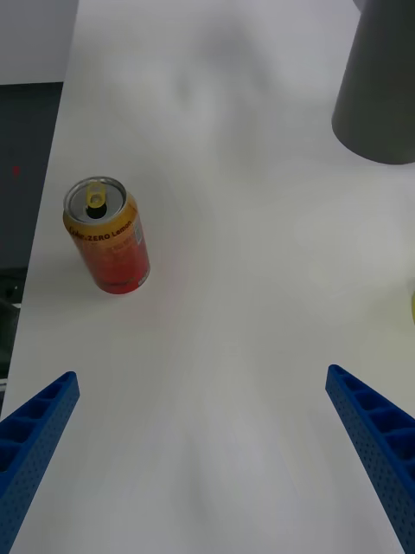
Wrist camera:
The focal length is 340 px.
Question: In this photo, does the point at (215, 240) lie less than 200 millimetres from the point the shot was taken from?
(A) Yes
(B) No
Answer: (B)

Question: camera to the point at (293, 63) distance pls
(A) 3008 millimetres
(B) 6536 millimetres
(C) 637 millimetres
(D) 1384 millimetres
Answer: (C)

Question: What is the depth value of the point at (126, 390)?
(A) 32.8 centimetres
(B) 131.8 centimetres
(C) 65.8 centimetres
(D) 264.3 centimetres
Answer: (A)

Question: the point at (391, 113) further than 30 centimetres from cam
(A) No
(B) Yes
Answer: (B)

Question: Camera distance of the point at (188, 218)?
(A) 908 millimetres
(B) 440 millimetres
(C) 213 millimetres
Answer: (B)

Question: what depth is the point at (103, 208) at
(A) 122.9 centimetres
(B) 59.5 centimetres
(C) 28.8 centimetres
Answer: (C)

